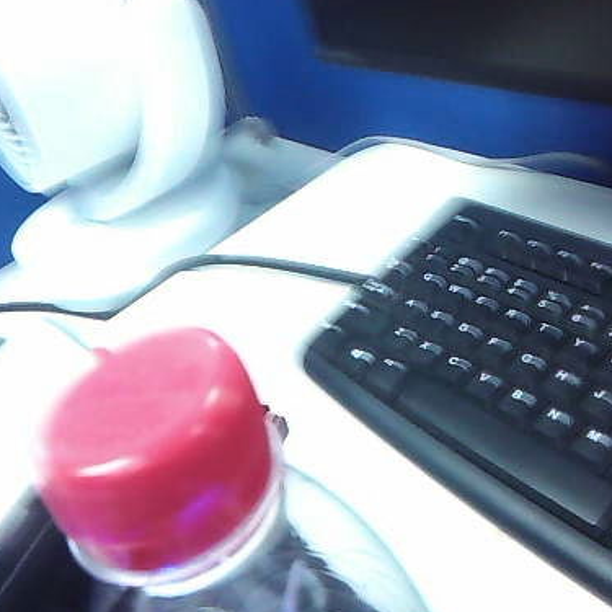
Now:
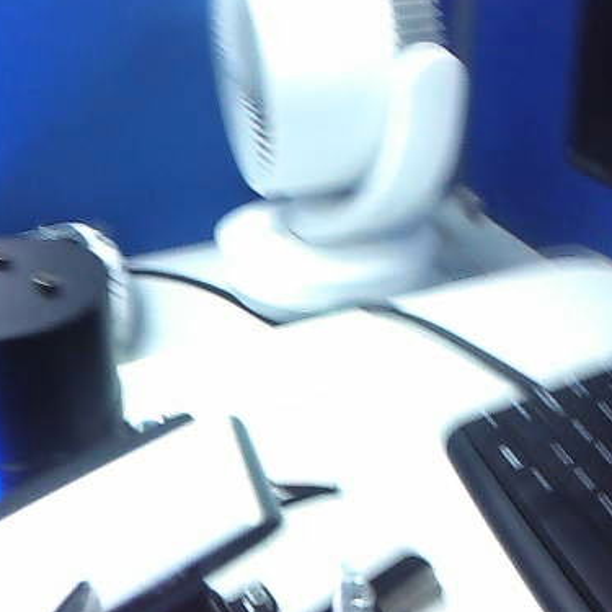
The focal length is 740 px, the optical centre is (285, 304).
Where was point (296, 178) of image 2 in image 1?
[73, 165]
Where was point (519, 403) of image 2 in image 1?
[356, 302]
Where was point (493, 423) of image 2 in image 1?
[339, 330]
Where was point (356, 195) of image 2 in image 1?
[139, 159]
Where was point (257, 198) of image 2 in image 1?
[44, 200]
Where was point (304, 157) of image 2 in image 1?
[68, 139]
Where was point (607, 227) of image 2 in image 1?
[386, 109]
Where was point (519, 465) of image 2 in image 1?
[372, 359]
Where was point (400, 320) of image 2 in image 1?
[224, 268]
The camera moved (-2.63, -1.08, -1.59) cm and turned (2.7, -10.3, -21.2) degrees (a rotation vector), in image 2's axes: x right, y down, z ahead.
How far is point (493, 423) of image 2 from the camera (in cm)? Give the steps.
In image 1: (339, 330)
Lens distortion: small
Without the rotation = (339, 330) rotated by (-2.7, 10.3, 21.2) degrees = (453, 409)
Disparity in x = 453 − 493 = -40 px
Pixels from centre = 453 − 285 = 168 px
Depth = (focal length × move right − pixels from centre × move ahead) ÷ disparity = (740 × (-2.63) − 168 × (-1.59)) ÷ (-40) = (-1946.2 − (-267.12)) ÷ (-40) = -1679.08 ÷ (-40) = 42.0 cm
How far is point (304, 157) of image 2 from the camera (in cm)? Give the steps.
In image 1: (68, 139)
Lens distortion: small
Without the rotation = (68, 139) rotated by (-2.7, 10.3, 21.2) degrees = (270, 138)
Disparity in x = 270 − 304 = -34 px
Pixels from centre = 270 − 285 = -15 px
Depth = (focal length × move right − pixels from centre × move ahead) ÷ disparity = (740 × (-2.63) − (-15) × (-1.59)) ÷ (-34) = (-1946.2 − 23.85) ÷ (-34) = -1970.05 ÷ (-34) = 57.9 cm
